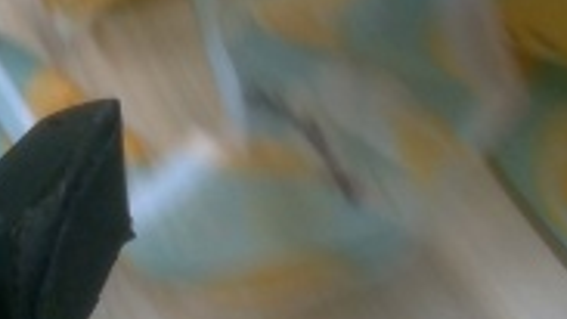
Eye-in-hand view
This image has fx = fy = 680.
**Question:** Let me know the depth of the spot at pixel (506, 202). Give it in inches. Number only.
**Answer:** 6.0

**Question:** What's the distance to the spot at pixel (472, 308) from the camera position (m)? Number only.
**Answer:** 0.143

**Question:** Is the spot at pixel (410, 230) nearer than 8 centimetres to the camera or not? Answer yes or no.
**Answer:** no

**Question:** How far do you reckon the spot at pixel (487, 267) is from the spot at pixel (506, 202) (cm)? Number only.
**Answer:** 1.6

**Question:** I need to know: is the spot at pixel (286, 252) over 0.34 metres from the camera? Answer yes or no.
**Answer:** no

